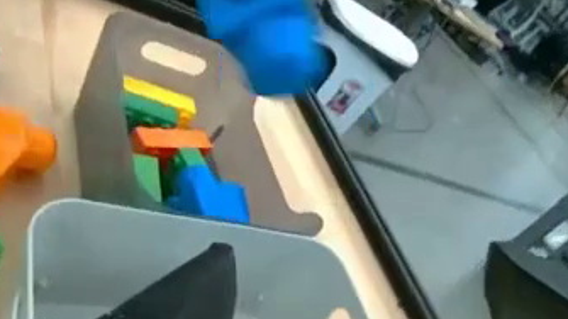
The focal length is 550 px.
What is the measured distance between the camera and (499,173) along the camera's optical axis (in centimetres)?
363.0

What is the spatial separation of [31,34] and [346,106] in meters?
1.841

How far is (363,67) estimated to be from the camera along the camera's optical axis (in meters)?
2.112

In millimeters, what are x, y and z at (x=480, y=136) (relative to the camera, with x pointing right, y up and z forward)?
(1454, 168, 3993)

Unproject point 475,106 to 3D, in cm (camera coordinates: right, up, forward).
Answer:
(154.7, 43.0, 436.6)

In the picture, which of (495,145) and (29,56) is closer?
(29,56)

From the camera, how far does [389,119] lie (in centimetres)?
320.9

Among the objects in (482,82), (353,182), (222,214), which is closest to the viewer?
(222,214)

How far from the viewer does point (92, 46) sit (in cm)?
51.0

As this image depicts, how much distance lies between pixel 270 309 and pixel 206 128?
18.6 cm

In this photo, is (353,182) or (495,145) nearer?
(353,182)

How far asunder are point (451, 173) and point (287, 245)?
9.837ft

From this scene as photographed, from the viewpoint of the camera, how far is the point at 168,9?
617mm

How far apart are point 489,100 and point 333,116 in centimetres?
286.5

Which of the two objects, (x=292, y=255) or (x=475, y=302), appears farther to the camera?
(x=475, y=302)

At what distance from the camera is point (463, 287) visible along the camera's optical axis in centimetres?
235.8

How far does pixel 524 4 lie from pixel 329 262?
5.007 m

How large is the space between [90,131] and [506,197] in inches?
134.62

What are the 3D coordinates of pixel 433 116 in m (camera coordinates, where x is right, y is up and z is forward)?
(1.012, 0.291, 3.680)

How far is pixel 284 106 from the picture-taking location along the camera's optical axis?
654mm

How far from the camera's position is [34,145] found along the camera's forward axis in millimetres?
348

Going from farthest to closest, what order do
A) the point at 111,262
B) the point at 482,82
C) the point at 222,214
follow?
the point at 482,82 > the point at 222,214 > the point at 111,262

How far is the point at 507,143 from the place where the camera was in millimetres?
4202
